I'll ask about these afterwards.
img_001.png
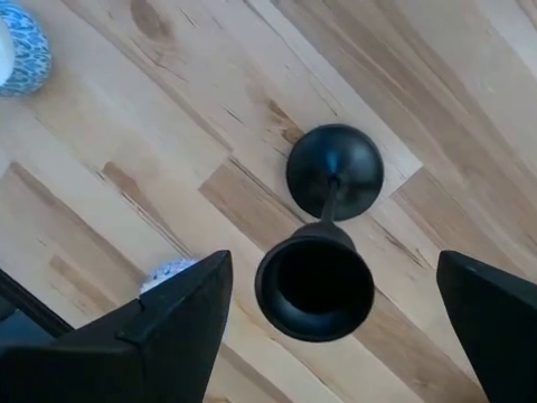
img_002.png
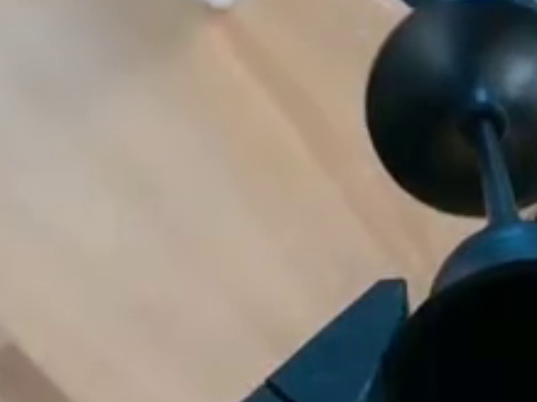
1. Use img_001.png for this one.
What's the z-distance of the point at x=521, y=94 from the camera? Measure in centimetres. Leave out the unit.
22.2
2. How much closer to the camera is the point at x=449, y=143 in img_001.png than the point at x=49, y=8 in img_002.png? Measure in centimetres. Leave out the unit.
11.0
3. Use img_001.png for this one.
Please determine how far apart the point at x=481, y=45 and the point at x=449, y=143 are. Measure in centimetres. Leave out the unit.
6.5
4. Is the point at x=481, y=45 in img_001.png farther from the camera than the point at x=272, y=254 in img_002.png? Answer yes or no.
no
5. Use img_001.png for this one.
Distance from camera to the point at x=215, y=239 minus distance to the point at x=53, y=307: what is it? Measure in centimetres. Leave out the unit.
-4.9
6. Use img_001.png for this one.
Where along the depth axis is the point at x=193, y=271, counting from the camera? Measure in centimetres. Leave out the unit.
9.2
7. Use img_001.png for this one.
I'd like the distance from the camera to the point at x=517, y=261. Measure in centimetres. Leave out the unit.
25.4
